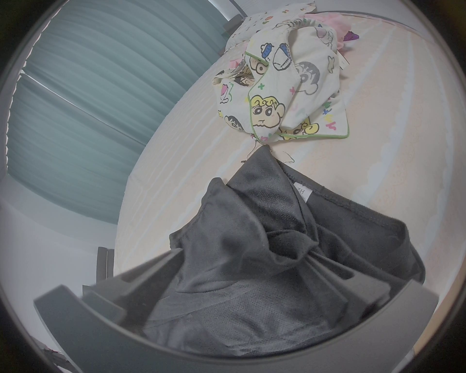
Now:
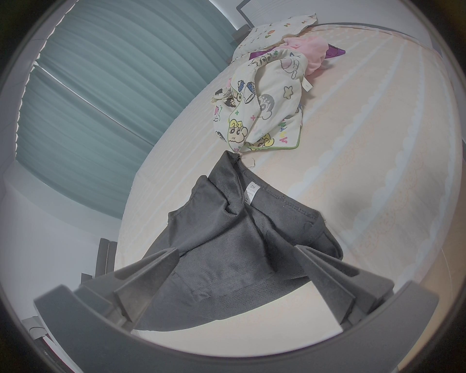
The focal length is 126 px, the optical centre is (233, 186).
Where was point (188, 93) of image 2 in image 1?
[180, 89]
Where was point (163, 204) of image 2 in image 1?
[159, 215]
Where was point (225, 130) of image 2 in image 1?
[243, 111]
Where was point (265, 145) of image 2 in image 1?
[307, 132]
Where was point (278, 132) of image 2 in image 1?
[320, 115]
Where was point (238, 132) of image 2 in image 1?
[269, 113]
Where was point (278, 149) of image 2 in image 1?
[323, 138]
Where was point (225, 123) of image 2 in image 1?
[241, 103]
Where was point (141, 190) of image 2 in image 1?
[134, 195]
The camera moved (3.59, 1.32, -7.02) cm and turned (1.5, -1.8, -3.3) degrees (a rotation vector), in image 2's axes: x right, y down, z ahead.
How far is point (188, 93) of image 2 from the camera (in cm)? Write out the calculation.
Match in image 1: (180, 89)
Lens distortion: too large to triangulate
Depth ≈ 118.1 cm
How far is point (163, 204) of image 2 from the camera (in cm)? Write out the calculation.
Match in image 1: (159, 215)
Lens distortion: too large to triangulate
Depth ≈ 35.5 cm
